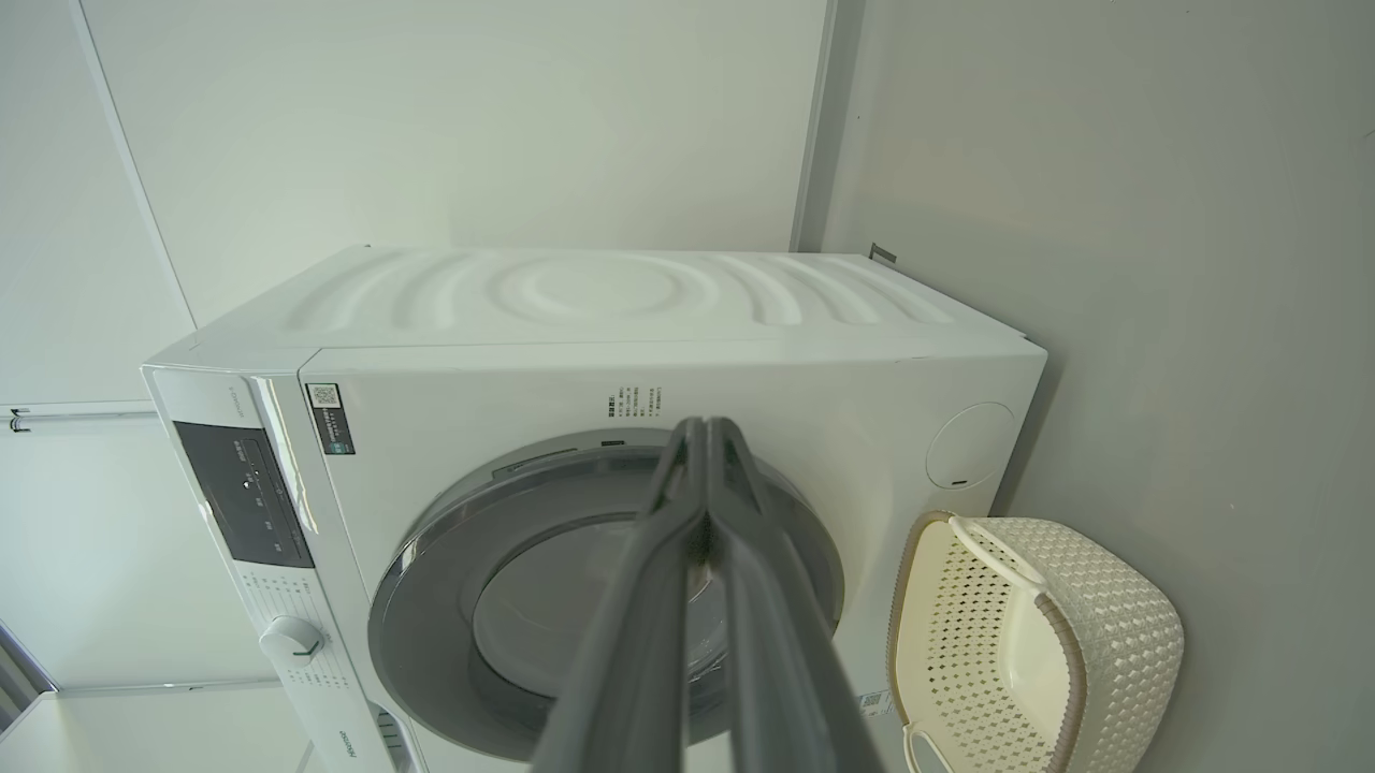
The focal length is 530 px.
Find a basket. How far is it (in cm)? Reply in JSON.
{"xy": [1014, 613], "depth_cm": 56.9}
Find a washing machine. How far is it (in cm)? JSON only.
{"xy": [422, 409], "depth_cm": 41.5}
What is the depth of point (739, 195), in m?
0.913
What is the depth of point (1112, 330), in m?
0.498
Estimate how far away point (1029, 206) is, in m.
0.610
